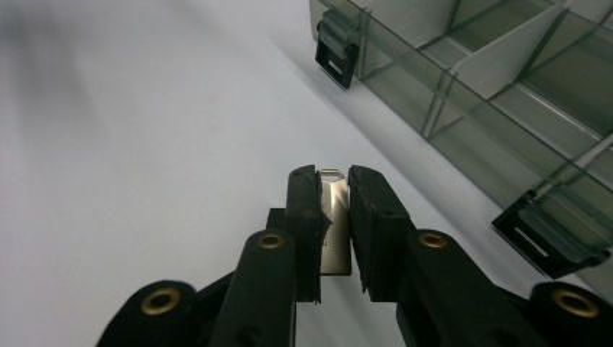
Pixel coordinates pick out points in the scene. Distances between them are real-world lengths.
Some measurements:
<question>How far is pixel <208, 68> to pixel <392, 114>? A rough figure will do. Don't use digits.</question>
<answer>one hundred nine millimetres</answer>
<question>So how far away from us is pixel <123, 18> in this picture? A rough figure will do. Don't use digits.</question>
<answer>two hundred eighteen millimetres</answer>
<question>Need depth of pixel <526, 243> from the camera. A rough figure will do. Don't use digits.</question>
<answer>one hundred eleven millimetres</answer>
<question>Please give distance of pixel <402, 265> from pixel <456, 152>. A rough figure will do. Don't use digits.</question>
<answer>seventy-nine millimetres</answer>
